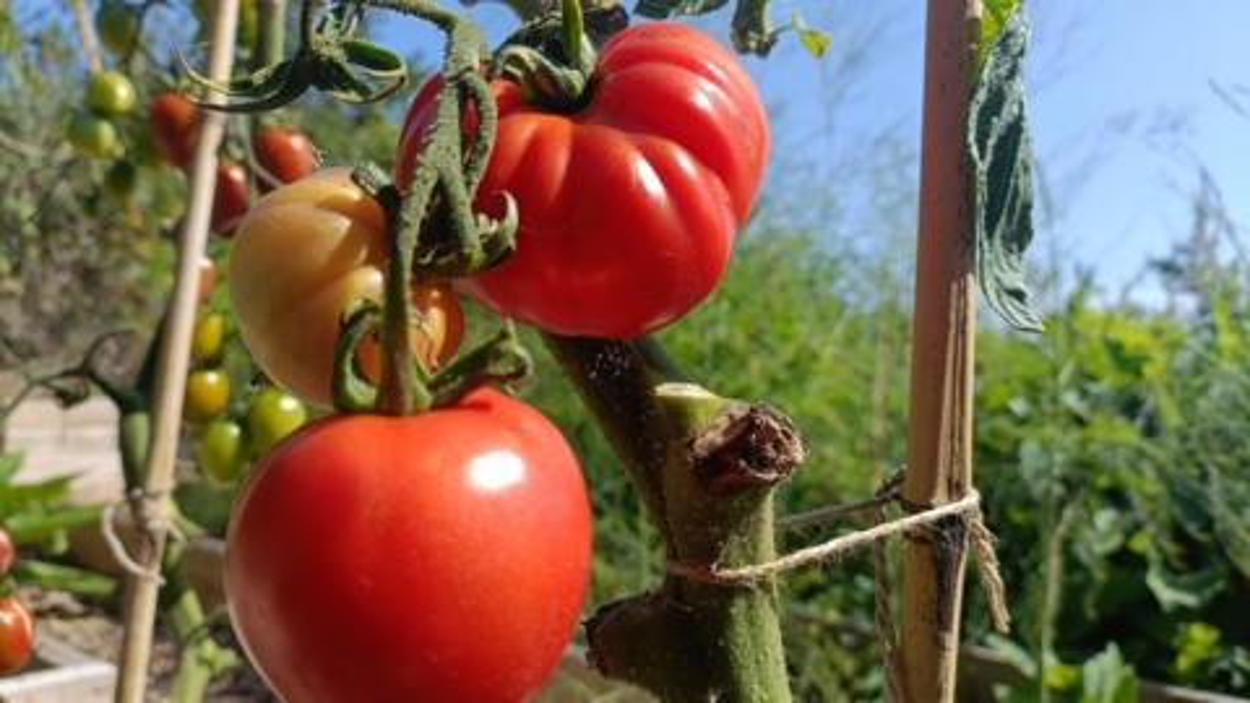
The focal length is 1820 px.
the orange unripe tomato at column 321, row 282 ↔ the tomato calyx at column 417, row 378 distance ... 3.7 cm
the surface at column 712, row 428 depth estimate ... 38.2 cm
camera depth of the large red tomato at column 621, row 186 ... 39.0 cm
